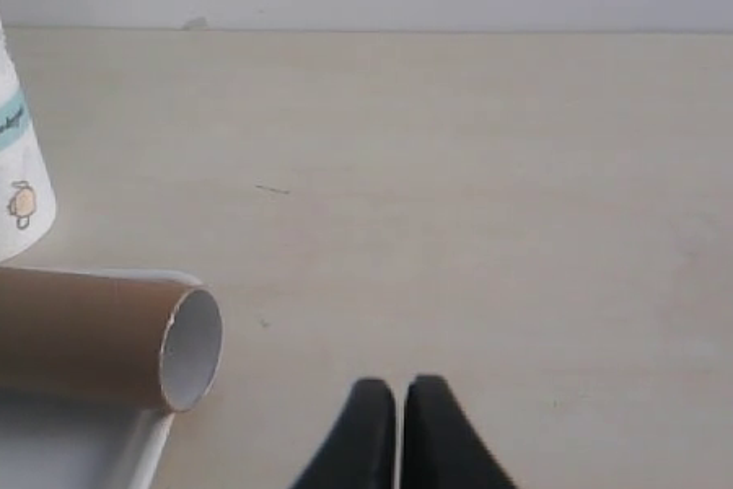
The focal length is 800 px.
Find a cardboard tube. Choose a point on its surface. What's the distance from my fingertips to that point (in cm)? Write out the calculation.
Where the fingertips would meet: pixel (402, 434), depth ≈ 12.0 cm
Cardboard tube: pixel (136, 343), depth ≈ 29.5 cm
Forward = object depth − fingertip depth = 29.5 − 12.0 = 17.5 cm
Right of the fingertips ≈ -9.8 cm
Down from the fingertips ≈ 1.3 cm
Distance = √(forward² + right² + down²) = √(17.5² + (-9.8)² + 1.3²) = 20.1 cm
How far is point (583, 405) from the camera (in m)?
0.340
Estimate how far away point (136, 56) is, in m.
0.633
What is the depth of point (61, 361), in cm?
30.2
